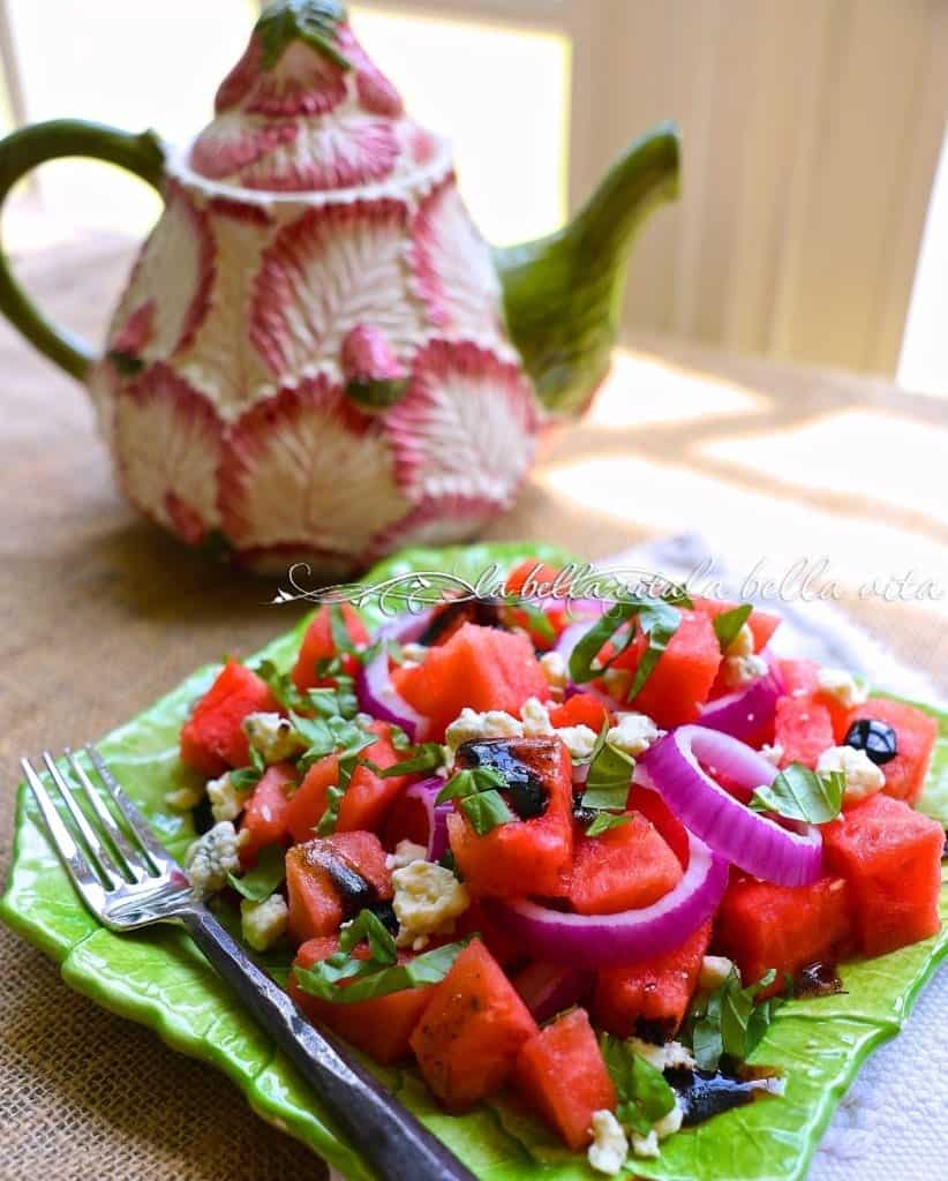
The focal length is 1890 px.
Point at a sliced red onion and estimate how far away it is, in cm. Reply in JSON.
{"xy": [619, 926], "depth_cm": 32.6}
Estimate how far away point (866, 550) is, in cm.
51.1
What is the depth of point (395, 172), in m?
0.451
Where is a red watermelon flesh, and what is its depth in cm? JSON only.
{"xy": [888, 871], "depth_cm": 34.1}
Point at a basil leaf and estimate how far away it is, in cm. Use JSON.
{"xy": [378, 977], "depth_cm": 32.2}
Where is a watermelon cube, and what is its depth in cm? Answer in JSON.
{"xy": [471, 1030], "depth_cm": 31.4}
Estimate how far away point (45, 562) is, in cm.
52.1
